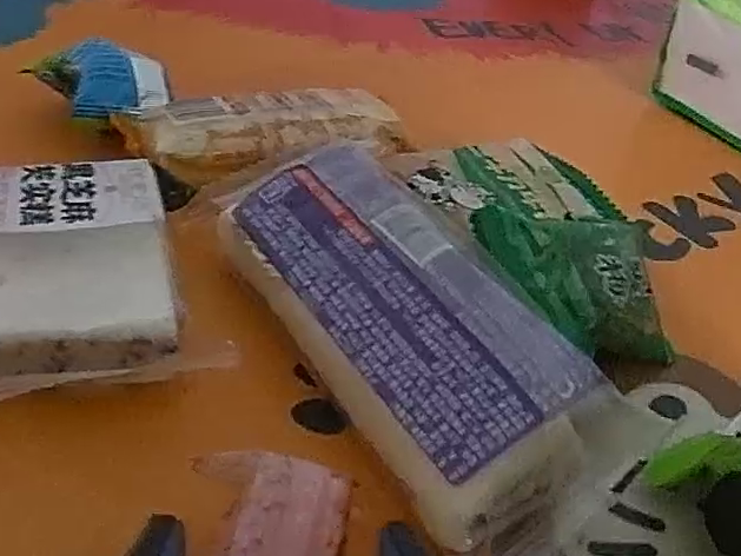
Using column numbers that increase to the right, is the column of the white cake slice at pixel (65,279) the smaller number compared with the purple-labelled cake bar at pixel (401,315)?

yes

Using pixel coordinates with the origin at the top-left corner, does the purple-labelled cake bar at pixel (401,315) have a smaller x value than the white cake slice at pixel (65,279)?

no

